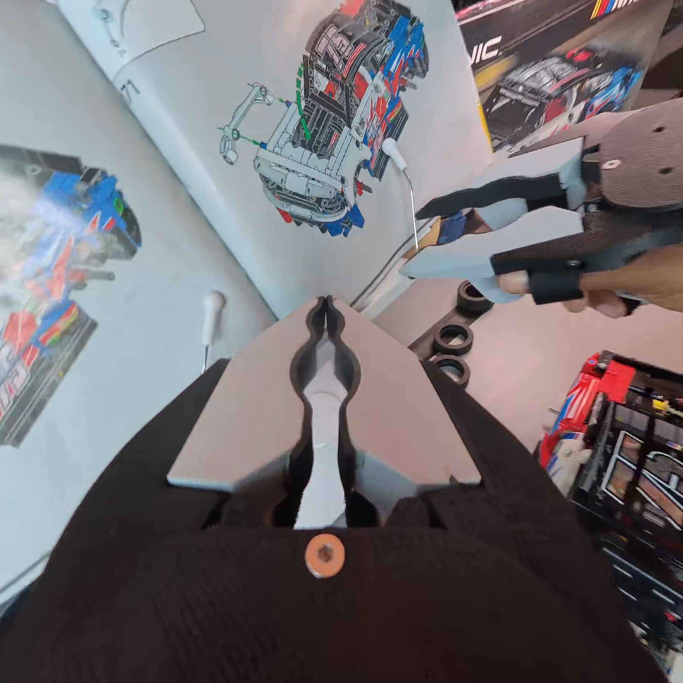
the depth at pixel (512, 508)? Answer in cm.
Answer: 6.3 centimeters
Is pixel (679, 239) out past 31 centimeters from the camera?
Answer: No
Give me the range from the camera to pixel (392, 634). Answer in cm.
Answer: 4.4 centimeters
Pixel (270, 227) or pixel (627, 382), which one's closer?
Answer: Pixel (270, 227)
How far does pixel (44, 316) lie from the point of view of this shot? Answer in cm.
Answer: 12.8 centimeters
